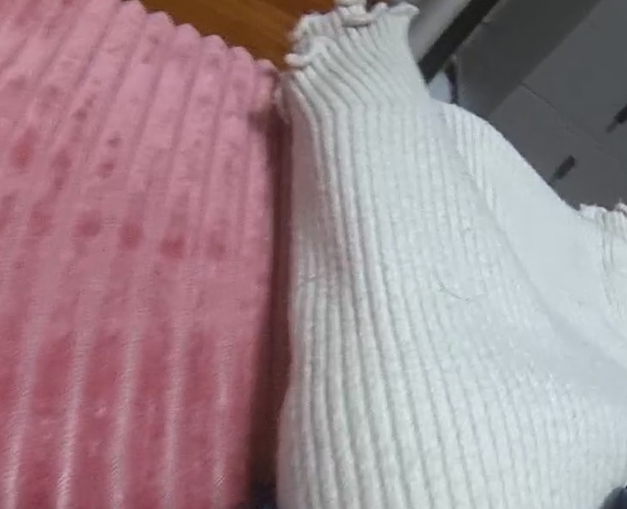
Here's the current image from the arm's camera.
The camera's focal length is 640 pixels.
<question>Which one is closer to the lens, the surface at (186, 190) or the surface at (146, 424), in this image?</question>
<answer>The surface at (146, 424)</answer>
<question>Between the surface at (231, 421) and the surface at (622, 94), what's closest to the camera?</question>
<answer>The surface at (231, 421)</answer>
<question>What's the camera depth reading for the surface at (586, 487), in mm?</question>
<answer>~119 mm</answer>
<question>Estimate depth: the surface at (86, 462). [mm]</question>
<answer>~129 mm</answer>
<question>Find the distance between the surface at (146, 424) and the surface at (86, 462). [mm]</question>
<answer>~17 mm</answer>
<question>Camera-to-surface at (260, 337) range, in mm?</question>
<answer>~167 mm</answer>
